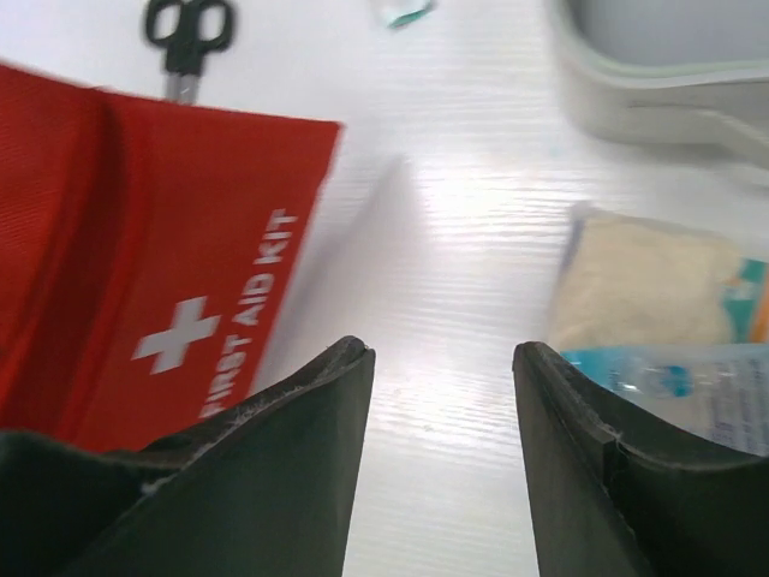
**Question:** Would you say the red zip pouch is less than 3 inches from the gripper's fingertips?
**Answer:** no

